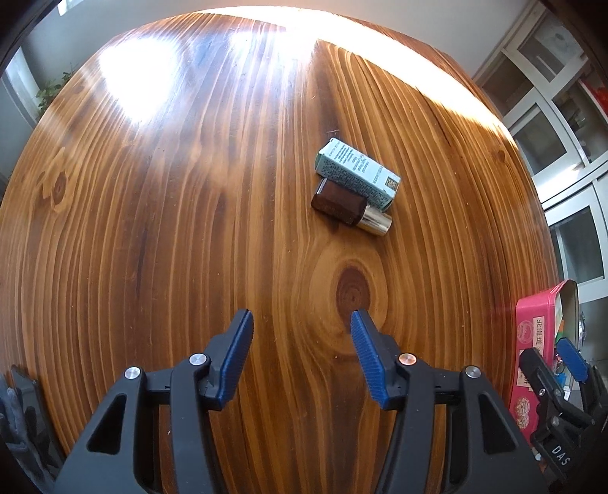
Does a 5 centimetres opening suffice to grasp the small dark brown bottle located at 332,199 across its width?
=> Yes.
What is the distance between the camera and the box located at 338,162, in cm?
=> Approx. 15.9 centimetres.
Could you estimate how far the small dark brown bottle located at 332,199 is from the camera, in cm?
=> Approx. 15.6 centimetres.
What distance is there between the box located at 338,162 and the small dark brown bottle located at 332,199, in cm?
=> Approx. 3.0 centimetres.
